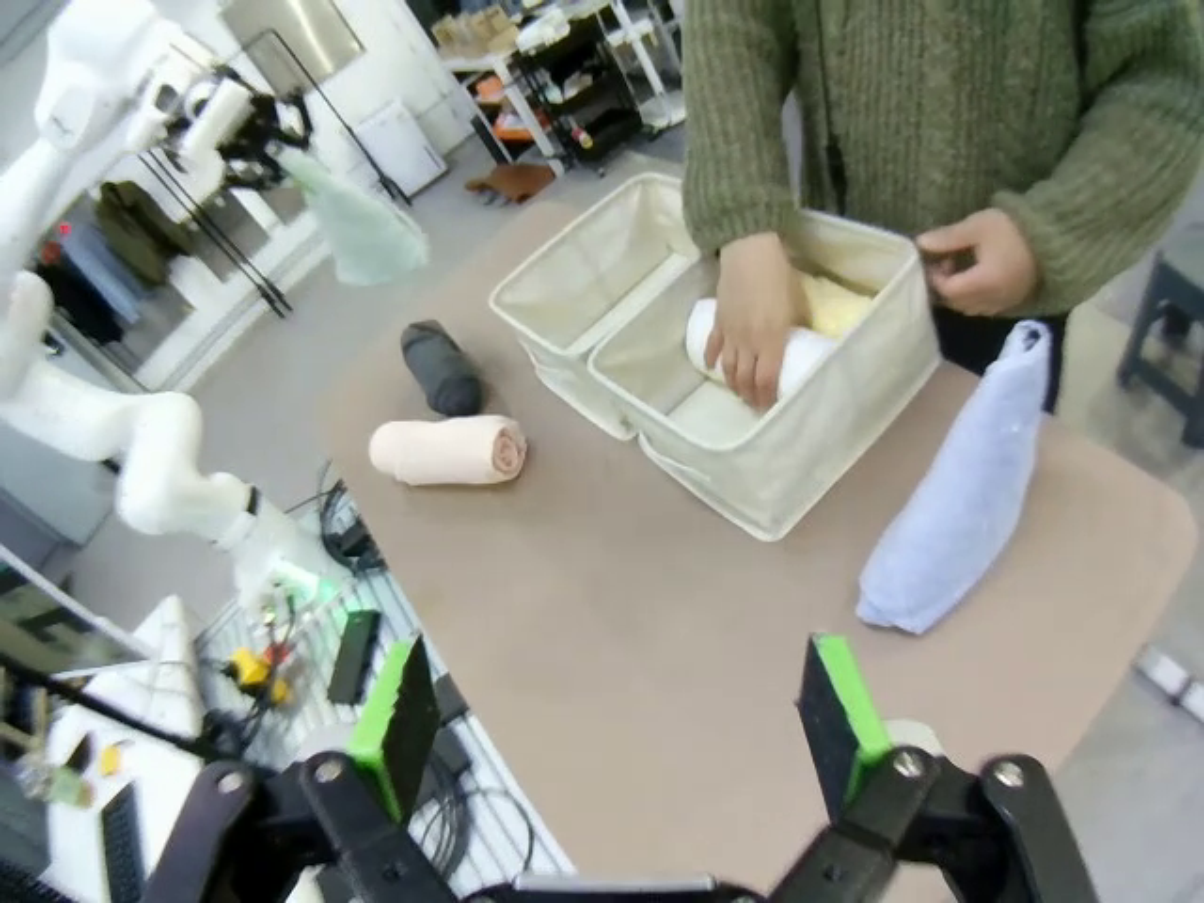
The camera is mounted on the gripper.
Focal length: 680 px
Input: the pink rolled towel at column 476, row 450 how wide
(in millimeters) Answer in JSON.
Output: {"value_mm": 75}
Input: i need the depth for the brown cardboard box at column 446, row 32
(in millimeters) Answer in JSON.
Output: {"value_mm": 2823}
